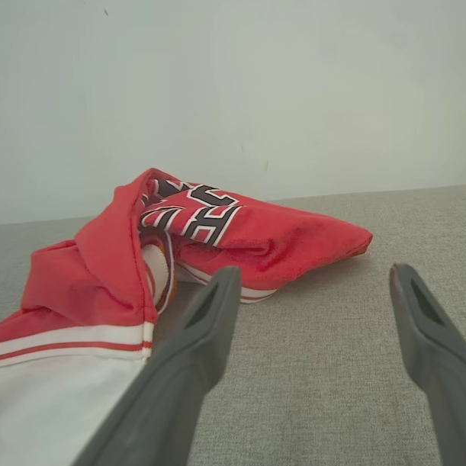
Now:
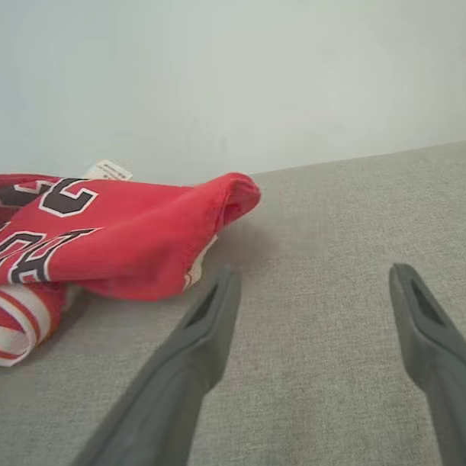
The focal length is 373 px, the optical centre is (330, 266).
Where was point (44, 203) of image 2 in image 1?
moved
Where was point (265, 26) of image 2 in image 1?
[317, 62]
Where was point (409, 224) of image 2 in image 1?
[449, 260]
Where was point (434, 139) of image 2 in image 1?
out of view
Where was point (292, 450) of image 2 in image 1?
[339, 462]
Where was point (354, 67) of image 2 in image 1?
[397, 105]
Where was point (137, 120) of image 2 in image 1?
[190, 139]
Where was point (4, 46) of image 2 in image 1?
[76, 63]
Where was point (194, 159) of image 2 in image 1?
[239, 178]
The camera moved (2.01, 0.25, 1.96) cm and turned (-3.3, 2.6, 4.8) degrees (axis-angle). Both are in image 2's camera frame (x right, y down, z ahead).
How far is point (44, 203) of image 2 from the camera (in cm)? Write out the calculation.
Match in image 1: it moved, so can't triangulate
Estimated depth ≈ 23.7 cm
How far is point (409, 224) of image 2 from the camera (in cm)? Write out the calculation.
Match in image 1: (449, 260)
Lens distortion: small
With the camera's turn undone = (449, 260) rotated by (3.3, -2.6, -4.8) degrees = (429, 230)
Shift in x = 429 - 409 = 20 px
Pixels from centre = 429 - 330 = 99 px
Depth = (focal length * move right - pixels from centre * move ahead) / shift = (373 * 2.01 - 99 * 1.96) / 20 = (749.73 - 194.04) / 20 = 555.69 / 20 = 27.8 cm
